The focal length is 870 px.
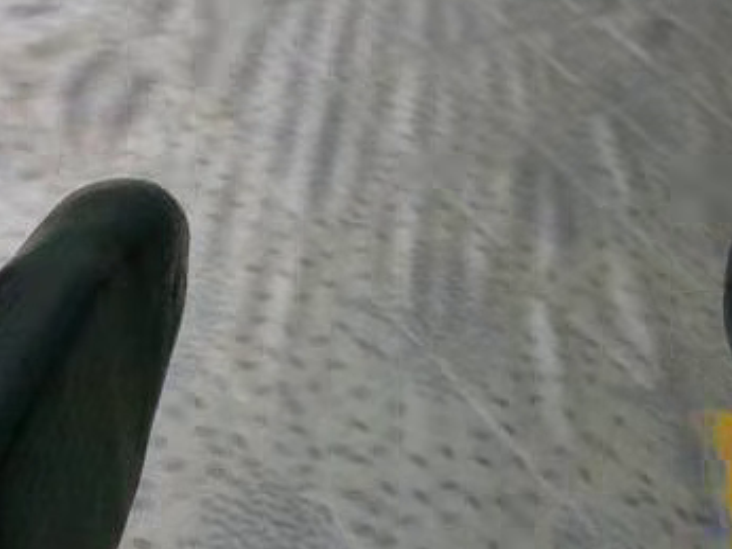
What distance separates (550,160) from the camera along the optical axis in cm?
59.7

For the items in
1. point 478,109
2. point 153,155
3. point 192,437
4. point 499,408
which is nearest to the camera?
point 192,437

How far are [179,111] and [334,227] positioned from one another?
12.7 cm

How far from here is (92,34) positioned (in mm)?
565

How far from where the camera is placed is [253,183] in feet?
1.686

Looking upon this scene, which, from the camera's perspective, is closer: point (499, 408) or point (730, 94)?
point (499, 408)

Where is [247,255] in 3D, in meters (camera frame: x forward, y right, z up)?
(0.479, -0.064, 0.011)

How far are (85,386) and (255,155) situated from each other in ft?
1.521

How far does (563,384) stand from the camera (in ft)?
1.555

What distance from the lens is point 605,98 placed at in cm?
66.3

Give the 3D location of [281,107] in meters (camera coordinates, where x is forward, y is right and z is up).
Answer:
(0.563, -0.055, 0.110)

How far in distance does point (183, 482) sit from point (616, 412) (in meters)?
0.229

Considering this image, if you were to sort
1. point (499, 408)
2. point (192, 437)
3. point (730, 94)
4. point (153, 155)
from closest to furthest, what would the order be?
point (192, 437) < point (499, 408) < point (153, 155) < point (730, 94)

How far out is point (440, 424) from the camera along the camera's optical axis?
1.445 feet

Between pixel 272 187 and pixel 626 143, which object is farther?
pixel 626 143

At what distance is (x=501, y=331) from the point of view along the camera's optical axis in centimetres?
48.8

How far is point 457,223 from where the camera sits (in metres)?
0.534

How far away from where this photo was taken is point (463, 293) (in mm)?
498

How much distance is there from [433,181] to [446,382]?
0.493 feet

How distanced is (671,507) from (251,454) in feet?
0.693

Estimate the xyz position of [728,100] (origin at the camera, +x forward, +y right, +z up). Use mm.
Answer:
(713, 309, 148)

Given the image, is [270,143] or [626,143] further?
[626,143]

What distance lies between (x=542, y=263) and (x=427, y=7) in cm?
26.6
